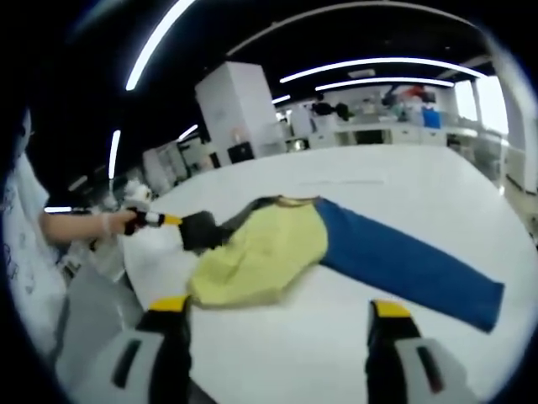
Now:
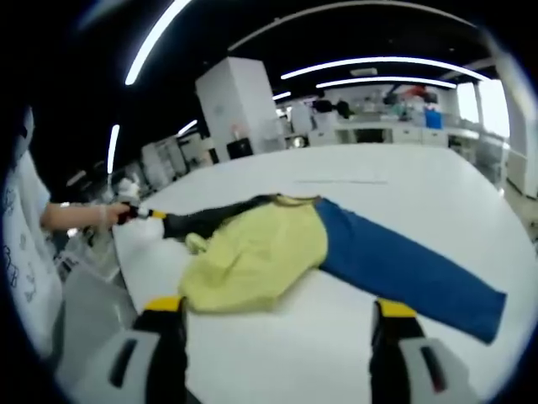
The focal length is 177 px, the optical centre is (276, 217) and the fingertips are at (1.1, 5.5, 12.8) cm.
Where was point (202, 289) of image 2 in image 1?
[208, 286]
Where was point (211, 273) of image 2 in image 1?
[217, 270]
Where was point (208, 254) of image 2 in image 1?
[215, 253]
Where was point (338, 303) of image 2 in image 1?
[339, 296]
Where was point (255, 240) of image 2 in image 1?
[259, 239]
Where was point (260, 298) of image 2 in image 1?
[264, 293]
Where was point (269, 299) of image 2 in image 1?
[273, 293]
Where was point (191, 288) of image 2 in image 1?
[197, 285]
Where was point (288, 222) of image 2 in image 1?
[290, 222]
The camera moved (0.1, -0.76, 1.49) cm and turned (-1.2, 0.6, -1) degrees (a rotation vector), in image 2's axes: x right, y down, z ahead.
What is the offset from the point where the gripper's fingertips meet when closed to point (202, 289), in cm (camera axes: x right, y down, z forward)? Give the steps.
Match in image 1: (208, 286)
Lens distortion: too large to triangulate
Estimated depth ~ 25.0 cm
Right of the camera ~ -12.0 cm
Down from the camera ~ 11.7 cm
Offset = (right, down, depth) - fingertips = (-12.0, 11.7, 25.0) - (1.1, 5.5, 12.8) = (-13.1, 6.2, 12.2) cm
Between the fingers? no
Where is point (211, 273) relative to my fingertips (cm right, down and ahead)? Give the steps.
Match in image 1: (217, 270)
Lens distortion: small
Corrected for the turn = (217, 270) rotated by (1.2, -0.6, 1) degrees = (214, 265)
Shift in y = 265 - 273 = -8 px, too small to triangulate
Estimated depth ~ 26.1 cm
Right of the camera ~ -10.5 cm
Down from the camera ~ 9.0 cm
Offset = (right, down, depth) - fingertips = (-10.5, 9.0, 26.1) - (1.1, 5.5, 12.8) = (-11.6, 3.5, 13.3) cm
Between the fingers? no
